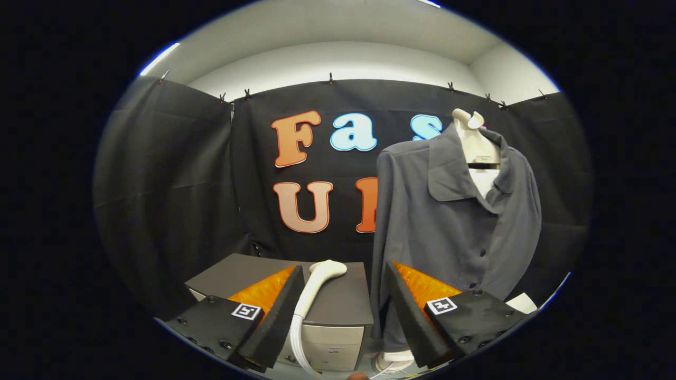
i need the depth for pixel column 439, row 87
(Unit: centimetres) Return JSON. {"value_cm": 86.5}
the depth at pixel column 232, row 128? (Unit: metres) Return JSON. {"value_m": 0.931}
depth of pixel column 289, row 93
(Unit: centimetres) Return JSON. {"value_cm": 93.4}
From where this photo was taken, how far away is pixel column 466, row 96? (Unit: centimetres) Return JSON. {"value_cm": 85.2}
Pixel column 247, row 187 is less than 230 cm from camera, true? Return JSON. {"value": true}
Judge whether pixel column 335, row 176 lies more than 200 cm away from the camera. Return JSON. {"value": false}
